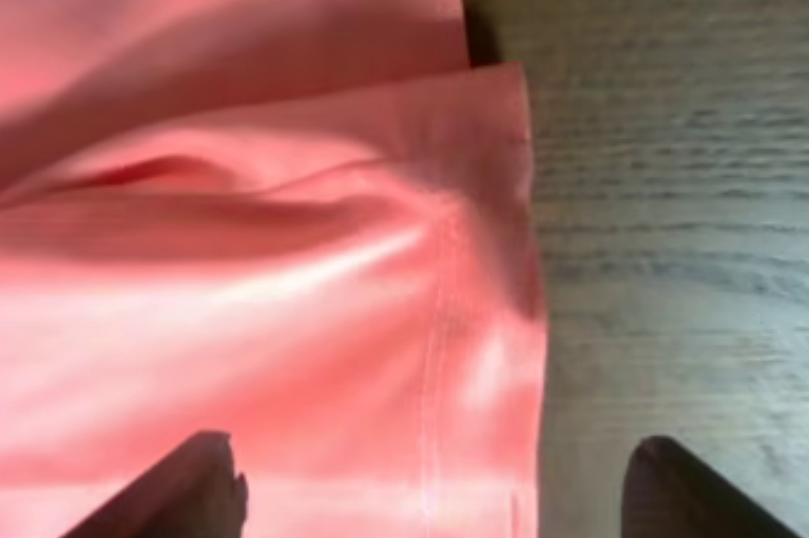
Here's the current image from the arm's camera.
To be level with the pink cloth at 91,149, the gripper must still advance 5.5 cm.
The horizontal offset in the image from the tool tip to the pink cloth at 91,149 is 5.9 cm left.
The gripper, to aim squarely at the pink cloth at 91,149, must move in the image up.
